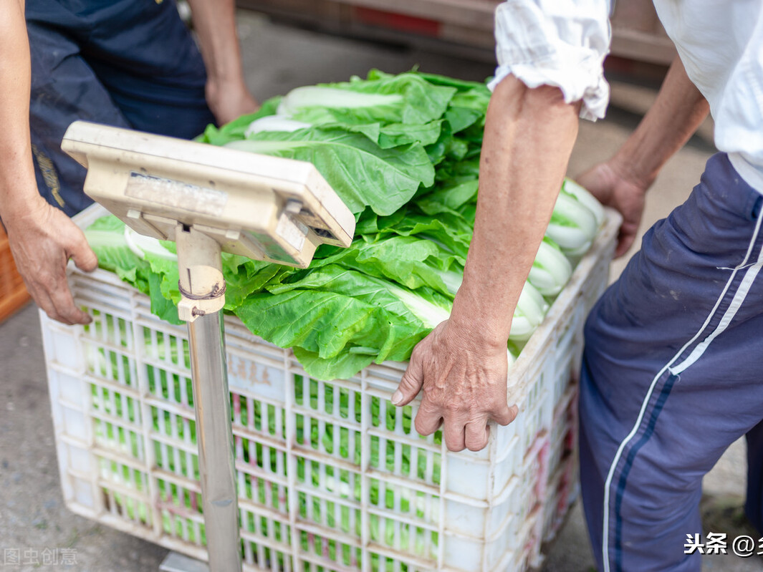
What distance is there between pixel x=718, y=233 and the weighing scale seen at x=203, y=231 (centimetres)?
43.9
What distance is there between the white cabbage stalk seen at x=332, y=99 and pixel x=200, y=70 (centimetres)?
31.7
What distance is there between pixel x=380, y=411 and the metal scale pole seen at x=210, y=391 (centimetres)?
18.3
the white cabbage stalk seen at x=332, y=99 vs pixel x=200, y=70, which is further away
pixel x=200, y=70
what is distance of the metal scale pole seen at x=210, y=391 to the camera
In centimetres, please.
105.8
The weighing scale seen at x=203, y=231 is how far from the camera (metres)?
0.952
